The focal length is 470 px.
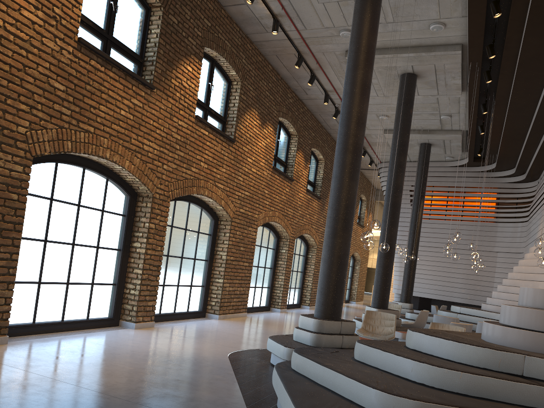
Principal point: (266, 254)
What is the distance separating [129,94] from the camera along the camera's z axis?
695 centimetres

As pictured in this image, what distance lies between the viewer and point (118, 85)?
264 inches

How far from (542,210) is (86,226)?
38.2 feet

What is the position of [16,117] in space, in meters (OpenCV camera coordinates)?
(-2.84, -1.56, 5.32)

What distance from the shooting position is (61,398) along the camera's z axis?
3.88 metres

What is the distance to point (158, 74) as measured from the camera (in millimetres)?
7483

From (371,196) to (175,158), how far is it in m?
17.4

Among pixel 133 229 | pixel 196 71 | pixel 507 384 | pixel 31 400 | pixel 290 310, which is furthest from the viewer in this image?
pixel 290 310

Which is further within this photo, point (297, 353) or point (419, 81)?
point (419, 81)

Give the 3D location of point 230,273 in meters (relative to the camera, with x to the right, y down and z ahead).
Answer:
(-0.81, 0.43, 10.59)

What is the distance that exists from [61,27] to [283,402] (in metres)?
5.16

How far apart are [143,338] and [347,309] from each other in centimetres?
1291

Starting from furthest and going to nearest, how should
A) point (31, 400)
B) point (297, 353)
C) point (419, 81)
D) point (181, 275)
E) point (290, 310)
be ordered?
point (290, 310) → point (419, 81) → point (181, 275) → point (297, 353) → point (31, 400)

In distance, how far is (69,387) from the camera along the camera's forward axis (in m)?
4.20

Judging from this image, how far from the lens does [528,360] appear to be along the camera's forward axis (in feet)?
11.6

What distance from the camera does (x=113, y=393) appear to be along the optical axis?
4204 mm

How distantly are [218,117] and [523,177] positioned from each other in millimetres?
11649

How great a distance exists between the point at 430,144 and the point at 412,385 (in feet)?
43.9

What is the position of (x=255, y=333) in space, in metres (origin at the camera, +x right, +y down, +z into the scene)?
(-0.21, 1.51, 8.93)

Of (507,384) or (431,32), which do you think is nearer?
(507,384)

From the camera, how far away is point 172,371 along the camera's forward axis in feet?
17.3

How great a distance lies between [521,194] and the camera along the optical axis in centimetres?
1636
